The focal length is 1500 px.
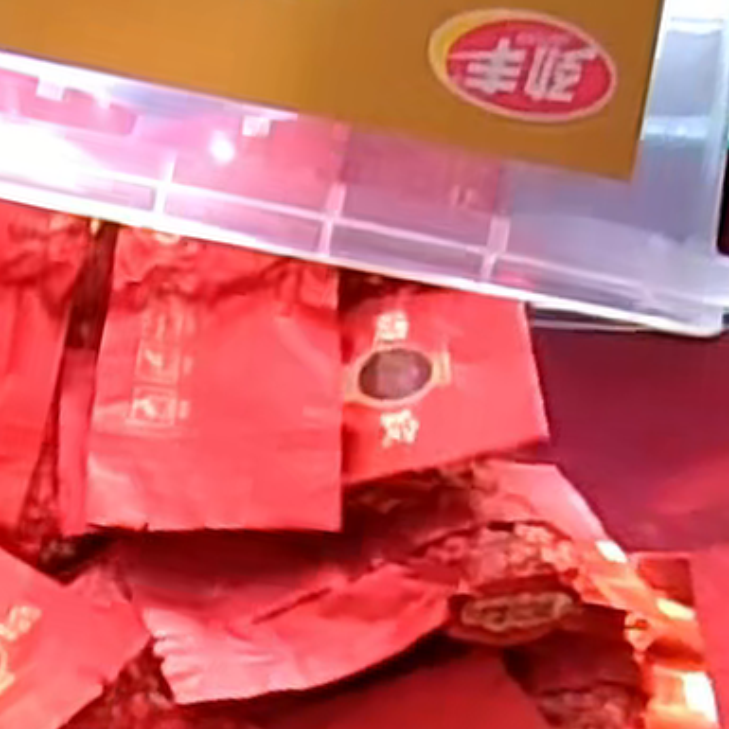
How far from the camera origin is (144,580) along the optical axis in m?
0.334

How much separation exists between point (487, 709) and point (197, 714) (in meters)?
0.062

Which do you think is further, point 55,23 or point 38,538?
point 38,538

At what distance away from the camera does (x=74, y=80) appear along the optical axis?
1.243 ft

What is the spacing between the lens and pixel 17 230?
0.363m

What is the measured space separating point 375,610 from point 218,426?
0.176 ft

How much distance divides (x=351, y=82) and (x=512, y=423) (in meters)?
0.100

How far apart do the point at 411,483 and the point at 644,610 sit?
0.189 feet

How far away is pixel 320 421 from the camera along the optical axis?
341 mm

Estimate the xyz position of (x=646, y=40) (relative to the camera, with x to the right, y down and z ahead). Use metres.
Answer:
(0.051, -0.058, 0.272)

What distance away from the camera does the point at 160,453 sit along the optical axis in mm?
339

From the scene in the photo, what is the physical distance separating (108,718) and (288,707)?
0.038 m

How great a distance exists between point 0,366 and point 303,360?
0.249 feet

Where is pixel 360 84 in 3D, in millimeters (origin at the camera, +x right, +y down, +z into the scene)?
(-1, -50, 266)

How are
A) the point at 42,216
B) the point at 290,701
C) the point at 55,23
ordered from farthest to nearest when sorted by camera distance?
the point at 42,216
the point at 290,701
the point at 55,23

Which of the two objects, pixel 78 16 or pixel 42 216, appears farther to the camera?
pixel 42 216

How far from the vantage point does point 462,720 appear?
330 millimetres

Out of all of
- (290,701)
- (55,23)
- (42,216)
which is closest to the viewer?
(55,23)

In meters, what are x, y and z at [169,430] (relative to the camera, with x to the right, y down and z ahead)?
(-0.044, 0.015, 0.342)

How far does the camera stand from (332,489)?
1.090 ft

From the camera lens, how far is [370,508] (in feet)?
1.136

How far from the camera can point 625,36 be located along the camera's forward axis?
272 mm

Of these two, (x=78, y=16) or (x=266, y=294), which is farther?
(x=266, y=294)
